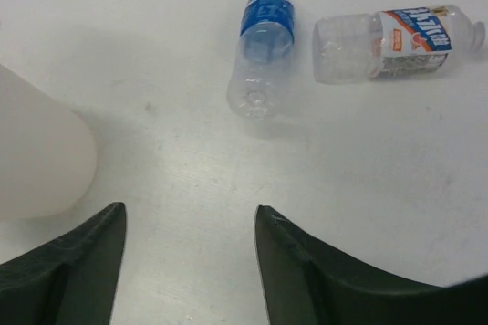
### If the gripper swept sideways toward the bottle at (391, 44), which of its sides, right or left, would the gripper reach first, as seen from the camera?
Left

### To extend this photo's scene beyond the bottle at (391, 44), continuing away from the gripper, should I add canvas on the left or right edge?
Right

